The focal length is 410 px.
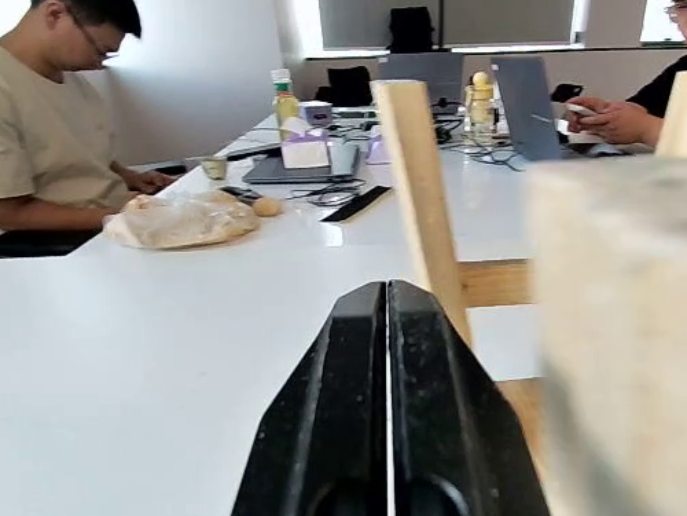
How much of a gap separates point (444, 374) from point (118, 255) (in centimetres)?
63.3

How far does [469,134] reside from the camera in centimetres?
110.3

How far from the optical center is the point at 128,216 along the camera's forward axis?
0.61 m

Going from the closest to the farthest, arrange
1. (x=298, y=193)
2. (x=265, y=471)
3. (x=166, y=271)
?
(x=265, y=471) < (x=166, y=271) < (x=298, y=193)

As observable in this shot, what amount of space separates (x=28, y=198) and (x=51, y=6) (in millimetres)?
409

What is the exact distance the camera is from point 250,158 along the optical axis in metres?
1.06

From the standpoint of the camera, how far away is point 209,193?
678 mm

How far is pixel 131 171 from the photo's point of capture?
1.22 m

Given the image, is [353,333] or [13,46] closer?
[353,333]

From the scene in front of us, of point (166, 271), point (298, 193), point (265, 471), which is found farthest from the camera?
point (298, 193)

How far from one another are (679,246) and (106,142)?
1.34m

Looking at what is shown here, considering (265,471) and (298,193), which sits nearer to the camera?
(265,471)

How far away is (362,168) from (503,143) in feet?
1.37

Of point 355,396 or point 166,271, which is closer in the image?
point 355,396

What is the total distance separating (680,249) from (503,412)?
4.2 cm

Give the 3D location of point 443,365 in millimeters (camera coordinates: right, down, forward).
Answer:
(15, 17, 63)

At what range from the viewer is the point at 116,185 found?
1159mm

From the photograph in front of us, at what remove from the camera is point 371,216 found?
685mm

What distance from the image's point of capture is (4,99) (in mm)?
924

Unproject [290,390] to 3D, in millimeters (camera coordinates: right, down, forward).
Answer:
(-8, 20, 65)

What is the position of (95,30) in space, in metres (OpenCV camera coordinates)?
(-0.538, -0.494, 0.966)

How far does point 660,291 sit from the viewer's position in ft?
0.23

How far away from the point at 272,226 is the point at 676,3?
100.6 centimetres
